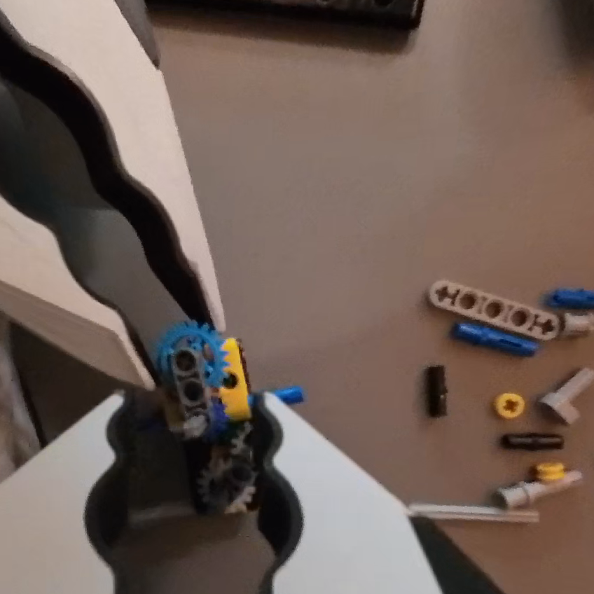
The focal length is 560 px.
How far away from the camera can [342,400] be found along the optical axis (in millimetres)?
189

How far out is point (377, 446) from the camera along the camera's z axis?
0.617ft

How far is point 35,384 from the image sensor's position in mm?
186

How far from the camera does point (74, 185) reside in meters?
0.169

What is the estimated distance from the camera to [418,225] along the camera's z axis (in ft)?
0.635

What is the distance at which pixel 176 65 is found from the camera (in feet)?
0.640

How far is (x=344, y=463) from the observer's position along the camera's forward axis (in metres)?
0.103
